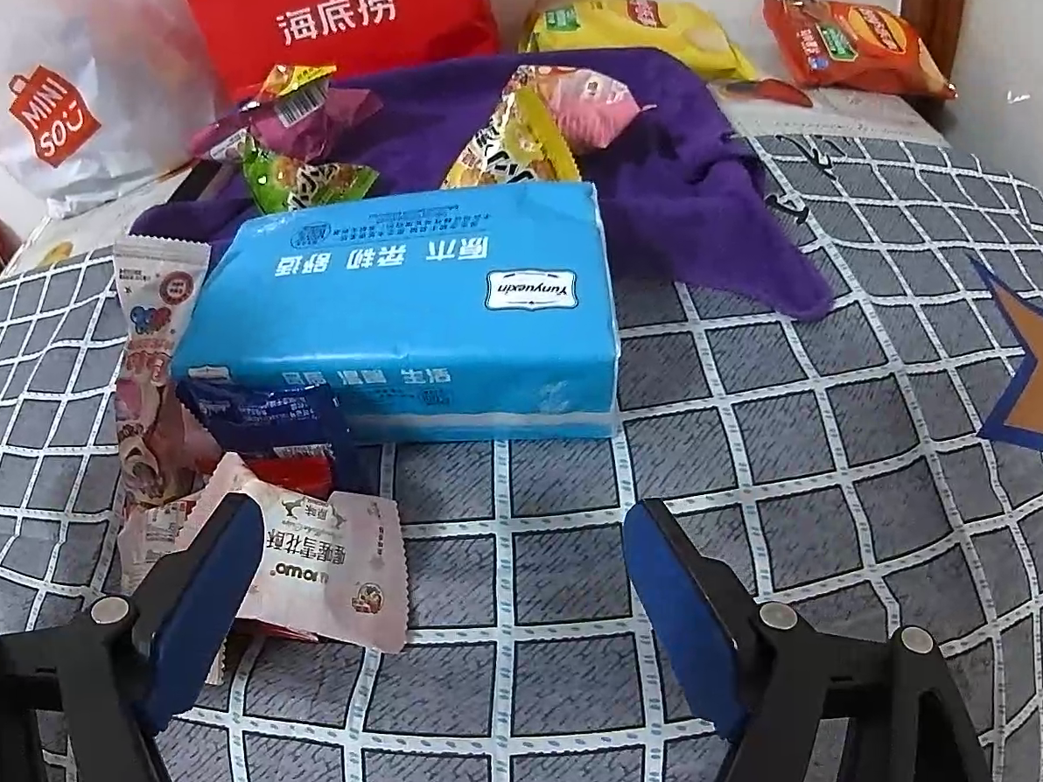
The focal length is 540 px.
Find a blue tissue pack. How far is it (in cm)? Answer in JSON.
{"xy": [448, 314], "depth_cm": 16.2}
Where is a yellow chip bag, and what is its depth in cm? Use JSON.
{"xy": [682, 30], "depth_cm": 34.2}
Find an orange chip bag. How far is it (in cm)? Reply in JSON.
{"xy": [832, 42], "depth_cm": 31.3}
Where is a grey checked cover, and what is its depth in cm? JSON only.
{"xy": [526, 752], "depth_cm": 12.0}
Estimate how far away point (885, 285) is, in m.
0.194
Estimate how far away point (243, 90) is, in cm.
39.7
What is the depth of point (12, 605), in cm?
17.6
